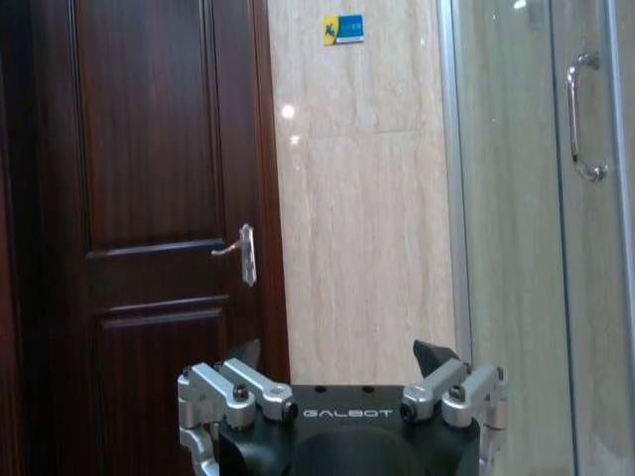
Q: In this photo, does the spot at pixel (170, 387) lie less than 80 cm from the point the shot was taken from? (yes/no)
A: no
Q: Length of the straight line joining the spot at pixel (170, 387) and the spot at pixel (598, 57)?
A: That's roughly 120.5 cm.
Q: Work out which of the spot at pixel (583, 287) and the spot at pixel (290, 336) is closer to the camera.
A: The nearer one is the spot at pixel (583, 287).
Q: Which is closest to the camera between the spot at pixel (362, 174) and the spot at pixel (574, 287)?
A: The spot at pixel (574, 287) is closer to the camera.
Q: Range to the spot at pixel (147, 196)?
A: That's 102.0 cm.
